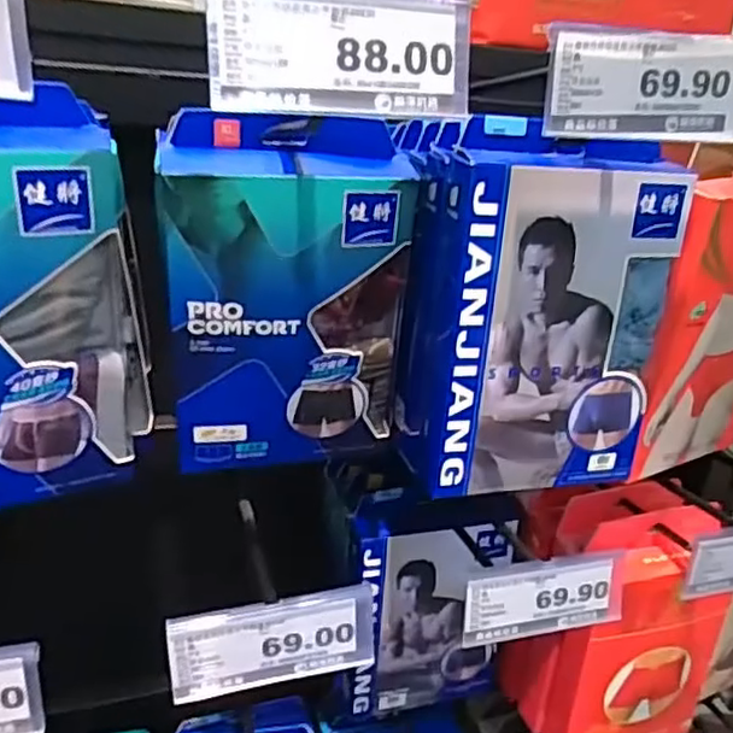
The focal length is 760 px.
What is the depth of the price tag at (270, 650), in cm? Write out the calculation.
Edges: (168, 663), (373, 625)
Real size ≈ 10.6 cm
Size in pixels = √((373 − 168)² + (663 − 625)²) = 208 px
Distance from the camera = focal length × real size ÷ size in pixels = 760 × 10.6 ÷ 208 = 38.7 cm
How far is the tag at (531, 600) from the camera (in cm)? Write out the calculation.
Edges: (464, 612), (621, 582)
Real size ≈ 9.2 cm
Size in pixels = √((621 − 464)² + (612 − 582)²) = 160 px
Distance from the camera = focal length × real size ÷ size in pixels = 760 × 9.2 ÷ 160 = 43.7 cm
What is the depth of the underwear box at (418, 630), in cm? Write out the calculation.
Edges: (428, 531), (428, 705)
Real size ≈ 14.3 cm
Size in pixels = 705 − 531 = 174 px
Distance from the camera = focal length × real size ÷ size in pixels = 760 × 14.3 ÷ 174 = 62.5 cm
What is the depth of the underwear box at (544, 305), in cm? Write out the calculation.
Edges: (534, 117), (534, 489)
Real size ≈ 21.1 cm
Size in pixels = 489 − 117 = 372 px
Distance from the camera = focal length × real size ÷ size in pixels = 760 × 21.1 ÷ 372 = 43.1 cm
